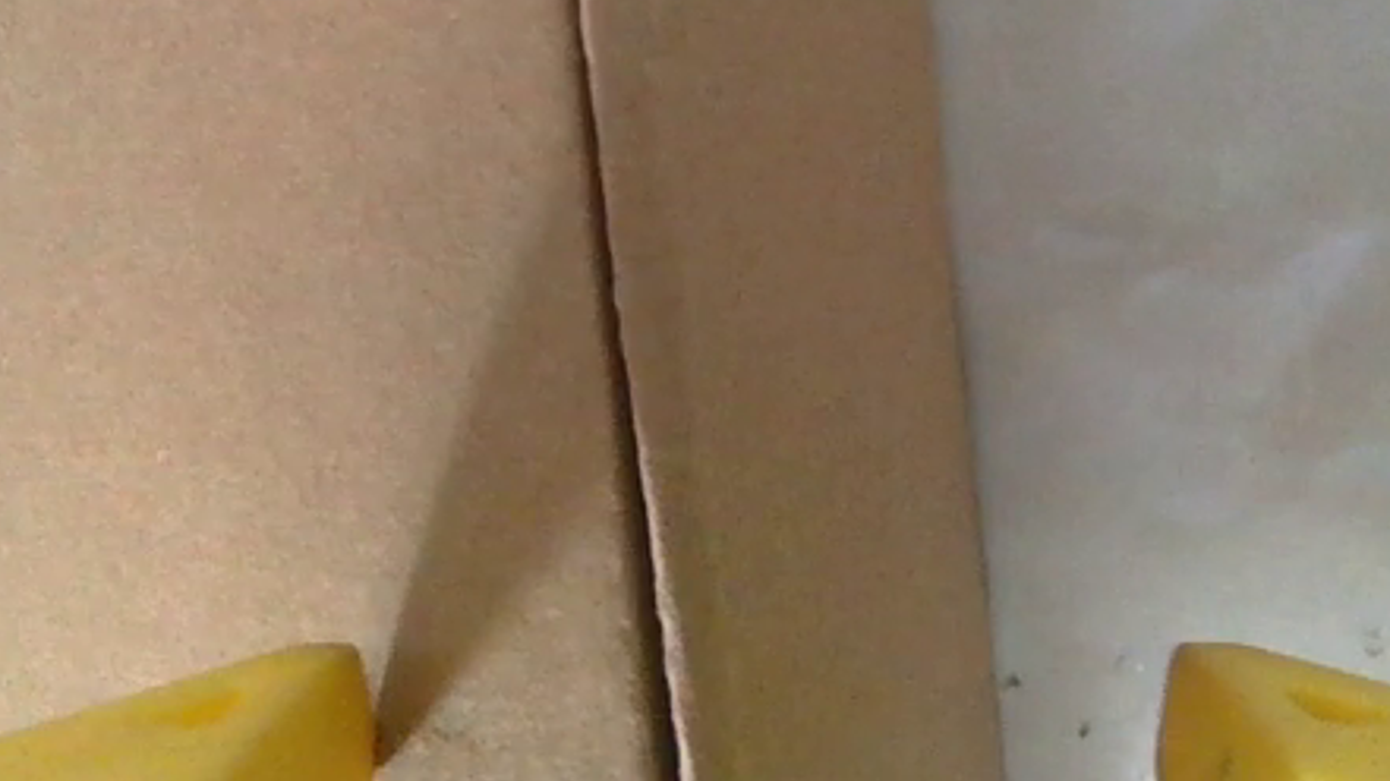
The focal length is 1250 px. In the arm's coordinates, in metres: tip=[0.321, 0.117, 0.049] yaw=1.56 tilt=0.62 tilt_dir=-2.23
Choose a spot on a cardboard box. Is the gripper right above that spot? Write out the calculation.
Cardboard box: at (345, 124)
Going straight down, the gripper lands at: (771, 708)
Offset right in the image ~ -0.027 m
Offset up in the image ~ 0.044 m
Image right, in the arm's axes = (cos(yaw), sin(yaw)) = (cos(1.56), sin(1.56)) = (0.011, 1.000)
Image up, in the arm's axes = (-sin(yaw), cos(yaw)) = (-1.000, 0.011)
Move = offset right * image right + offset up * image up = -0.027 * (0.011, 1.000) + 0.044 * (-1.000, 0.011) = (-0.044, -0.027) m
Target = tip + move = (0.321, 0.117) + (-0.044, -0.027) = (0.277, 0.090) m
Length of the move = sqrt((-0.044)**2 + (-0.027)**2) = 0.052 m
Lined up (within 0.02 m)? 0.052 >= 0.02, so no
